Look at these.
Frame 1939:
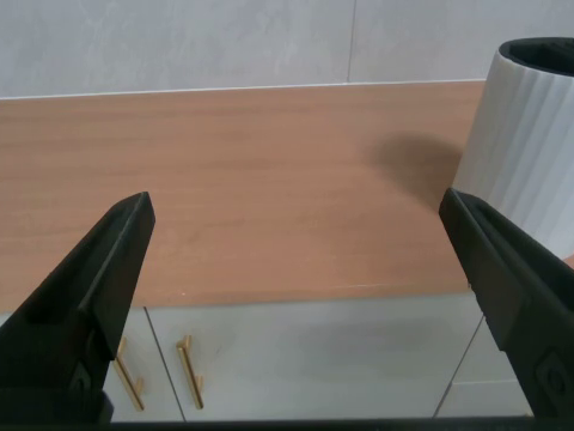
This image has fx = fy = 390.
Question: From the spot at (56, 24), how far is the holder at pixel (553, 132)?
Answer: Roughly 823 mm.

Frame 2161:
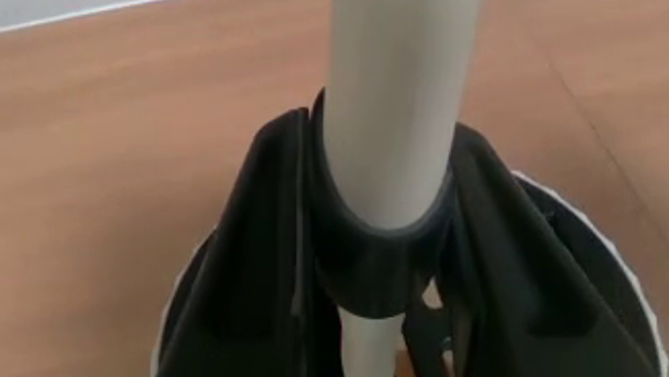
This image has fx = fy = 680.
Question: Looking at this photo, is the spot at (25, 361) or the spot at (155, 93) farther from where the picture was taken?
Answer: The spot at (155, 93).

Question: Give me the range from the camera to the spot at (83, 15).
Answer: Roughly 606 mm.

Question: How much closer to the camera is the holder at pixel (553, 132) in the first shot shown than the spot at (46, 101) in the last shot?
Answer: 174 mm.

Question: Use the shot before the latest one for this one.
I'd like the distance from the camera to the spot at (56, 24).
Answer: Roughly 722 mm.

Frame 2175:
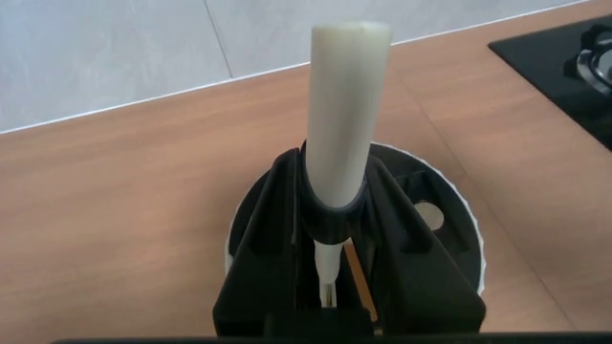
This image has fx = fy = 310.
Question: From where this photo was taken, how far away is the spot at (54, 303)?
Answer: Roughly 359 mm.

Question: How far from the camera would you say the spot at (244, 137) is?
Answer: Roughly 505 mm.

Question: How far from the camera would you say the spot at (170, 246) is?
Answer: Roughly 393 mm.

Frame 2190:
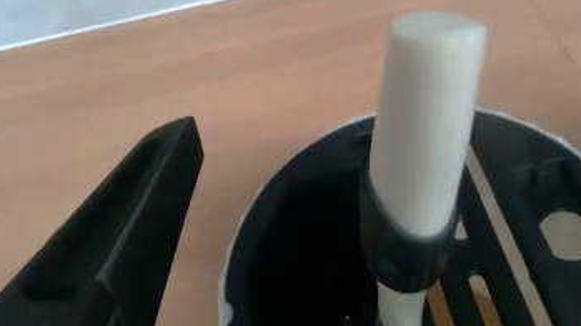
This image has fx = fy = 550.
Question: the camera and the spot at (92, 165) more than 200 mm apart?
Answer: Yes.

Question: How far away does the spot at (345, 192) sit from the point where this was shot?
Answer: Roughly 200 mm.

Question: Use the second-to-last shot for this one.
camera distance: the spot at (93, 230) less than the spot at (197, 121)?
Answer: Yes.

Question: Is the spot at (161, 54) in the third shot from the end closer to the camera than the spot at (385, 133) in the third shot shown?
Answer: No.

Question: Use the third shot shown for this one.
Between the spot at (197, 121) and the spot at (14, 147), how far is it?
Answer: Roughly 325 mm.

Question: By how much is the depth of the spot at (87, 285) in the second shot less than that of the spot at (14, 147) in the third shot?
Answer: 119 mm.

